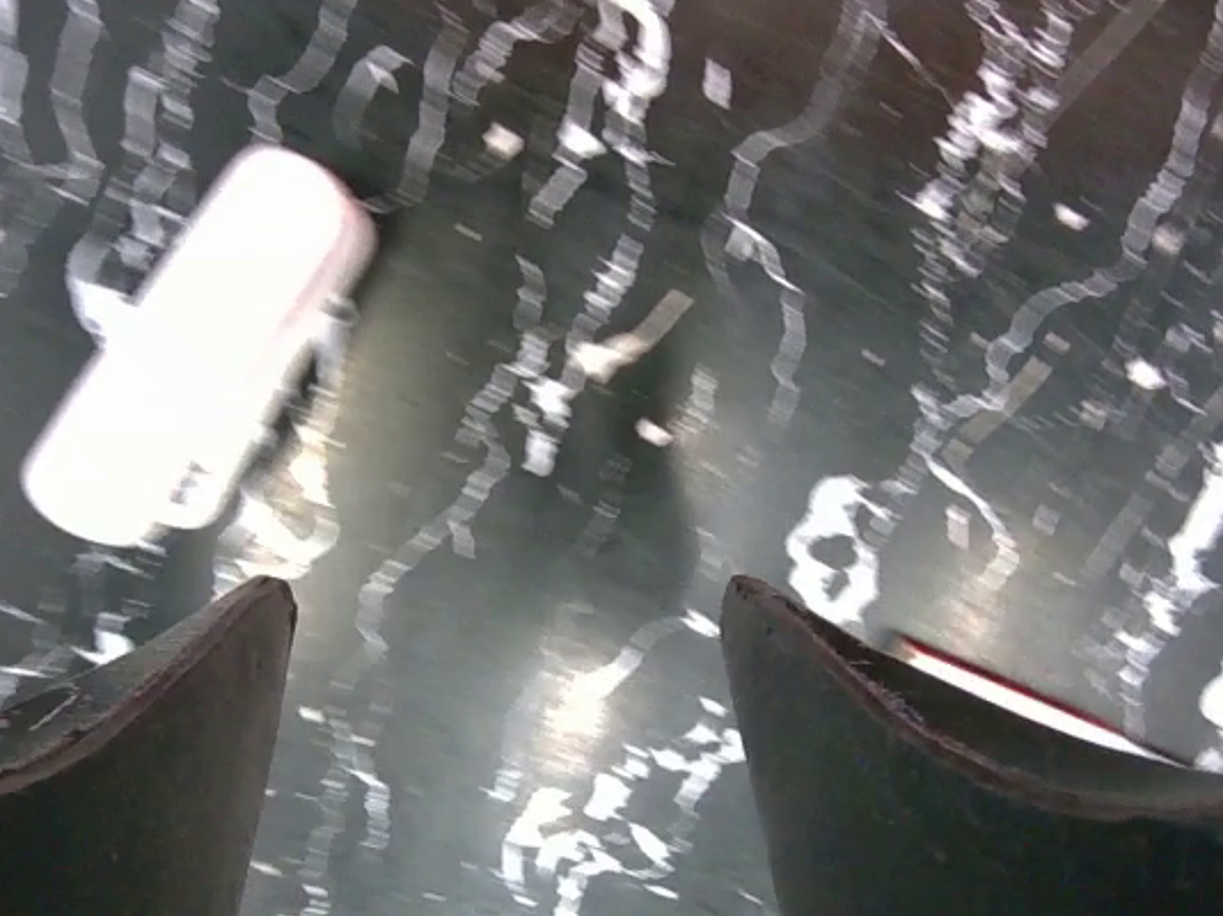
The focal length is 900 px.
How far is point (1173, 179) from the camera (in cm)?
23.9
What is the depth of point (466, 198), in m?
0.248
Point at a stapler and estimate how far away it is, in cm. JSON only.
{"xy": [200, 344], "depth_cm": 20.9}
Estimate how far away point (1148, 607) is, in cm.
25.6
